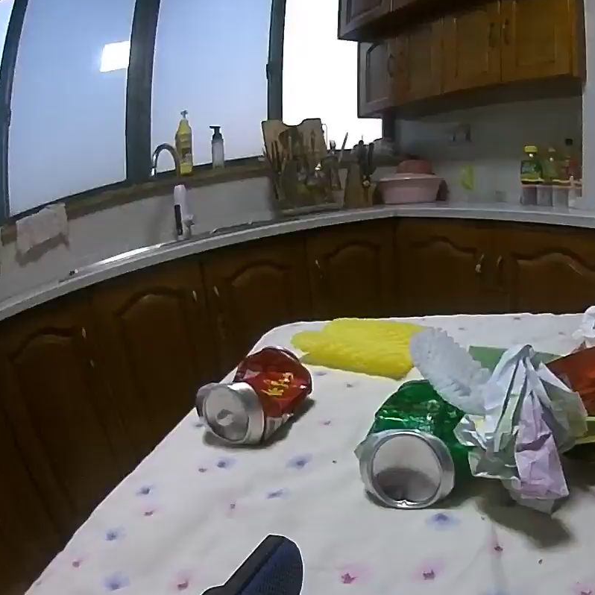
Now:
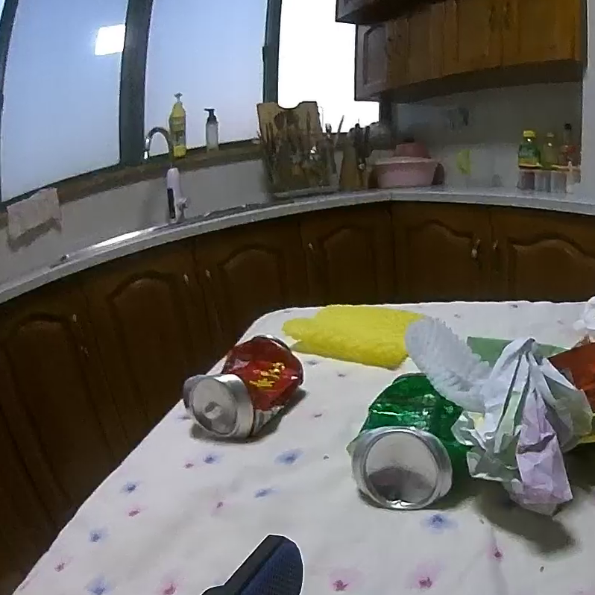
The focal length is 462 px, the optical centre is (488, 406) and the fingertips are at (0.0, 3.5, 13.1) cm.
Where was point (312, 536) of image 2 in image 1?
[322, 534]
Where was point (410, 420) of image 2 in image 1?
[415, 424]
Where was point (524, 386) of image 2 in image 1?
[521, 389]
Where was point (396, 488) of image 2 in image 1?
[401, 488]
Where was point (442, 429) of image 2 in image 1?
[445, 432]
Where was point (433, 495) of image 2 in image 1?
[437, 494]
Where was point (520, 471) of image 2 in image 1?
[518, 469]
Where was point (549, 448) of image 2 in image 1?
[545, 446]
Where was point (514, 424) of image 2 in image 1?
[512, 424]
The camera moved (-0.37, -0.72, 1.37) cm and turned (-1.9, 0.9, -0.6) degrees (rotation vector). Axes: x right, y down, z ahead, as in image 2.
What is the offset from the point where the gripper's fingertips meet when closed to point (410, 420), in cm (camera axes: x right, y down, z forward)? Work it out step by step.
Match in image 1: (415, 424)
Lens distortion: small
With the camera's turn undone = (415, 424) rotated by (1.9, -0.9, 0.6) degrees = (407, 408)
Parallax in y = 408 - 420 = -12 px
Pixels from centre = 408 - 406 = 2 px
Depth = (focal length · move down - pixels from centre · move ahead) / parallax = (462 · (-0.72) - 2 · 1.37) / (-12) = (-332.64 - 2.74) / (-12) = -335.38 / (-12) = 27.9 cm
Right of the camera = (x - centre x) · depth / focal length = (410 - 488) · 27.9 / 462 = -4.7 cm
Down from the camera = (y - centre y) · depth / focal length = (420 - 406) · 27.9 / 462 = 0.8 cm
Offset = (right, down, depth) - fingertips = (-4.7, 0.8, 27.9) - (0.0, 3.5, 13.1) = (-4.7, -2.7, 14.8) cm
Between the fingers? no
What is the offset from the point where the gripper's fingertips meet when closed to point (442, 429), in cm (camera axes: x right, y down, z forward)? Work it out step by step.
Match in image 1: (445, 432)
Lens distortion: small
With the camera's turn undone = (445, 432) rotated by (1.9, -0.9, 0.6) degrees = (438, 416)
Parallax in y = 416 - 429 = -13 px
Pixels from centre = 416 - 406 = 10 px
Depth = (focal length · move down - pixels from centre · move ahead) / parallax = (462 · (-0.72) - 10 · 1.37) / (-13) = (-332.64 - 13.7) / (-13) = -346.34 / (-13) = 26.6 cm
Right of the camera = (x - centre x) · depth / focal length = (442 - 488) · 26.6 / 462 = -2.6 cm
Down from the camera = (y - centre y) · depth / focal length = (429 - 406) · 26.6 / 462 = 1.3 cm
Offset = (right, down, depth) - fingertips = (-2.6, 1.3, 26.6) - (0.0, 3.5, 13.1) = (-2.6, -2.2, 13.5) cm
Between the fingers? no
